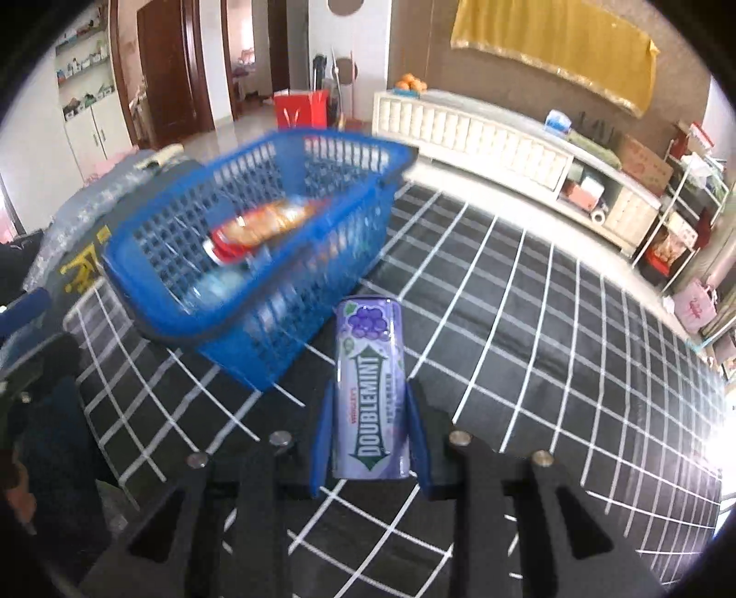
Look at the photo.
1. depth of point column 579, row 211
~1.15 m
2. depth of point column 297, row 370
~0.24 m
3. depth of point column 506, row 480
~0.06 m
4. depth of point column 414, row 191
~0.43 m
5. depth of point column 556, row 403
~0.22 m
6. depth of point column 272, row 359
~0.20 m
